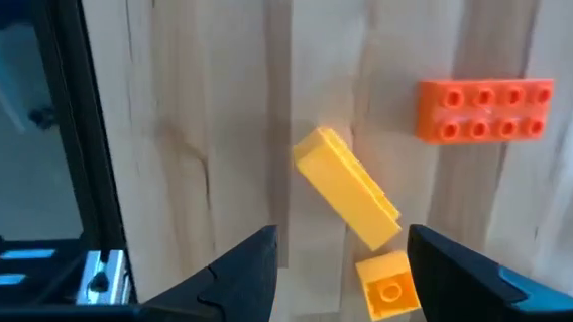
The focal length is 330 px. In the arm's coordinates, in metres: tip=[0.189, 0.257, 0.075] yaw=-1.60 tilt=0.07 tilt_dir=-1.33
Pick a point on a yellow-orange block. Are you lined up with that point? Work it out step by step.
Yellow-orange block: pixel (328, 166)
Spot straight below the gripper: (329, 181)
Error right in the image ≈ 0.000 m
Error up in the image ≈ 0.009 m
Image right, in the arm's axes = (cos(yaw), sin(yaw)) = (cos(-1.60), sin(-1.60)) = (-0.029, -1.000)
Image up, in the arm's axes = (-sin(yaw), cos(yaw)) = (1.000, -0.029)
Move = error right × image right + error up × image up = 0.000 × (-0.029, -1.000) + 0.009 × (1.000, -0.029) = (0.009, 0.000) m
New position = tip + move = (0.189, 0.257) + (0.009, 0.000) = (0.198, 0.257) m
Length of the move = √(0.009² + 0.000²) = 0.009 m
Lined up (within 0.02 m)? 0.009 < 0.02, so yes
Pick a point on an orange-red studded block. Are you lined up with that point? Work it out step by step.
Orange-red studded block: pixel (485, 110)
Spot straight below the gripper: (329, 181)
Error right in the image ≈ 0.080 m
Error up in the image ≈ 0.034 m
Image right, in the arm's axes = (cos(yaw), sin(yaw)) = (cos(-1.60), sin(-1.60)) = (-0.029, -1.000)
Image up, in the arm's axes = (-sin(yaw), cos(yaw)) = (1.000, -0.029)
Move = error right × image right + error up × image up = 0.080 × (-0.029, -1.000) + 0.034 × (1.000, -0.029) = (0.032, -0.081) m
New position = tip + move = (0.189, 0.257) + (0.032, -0.081) = (0.221, 0.176) m
Length of the move = √(0.032² + (-0.081)²) = 0.087 m
Lined up (within 0.02 m)? 0.087 ≥ 0.02, so no
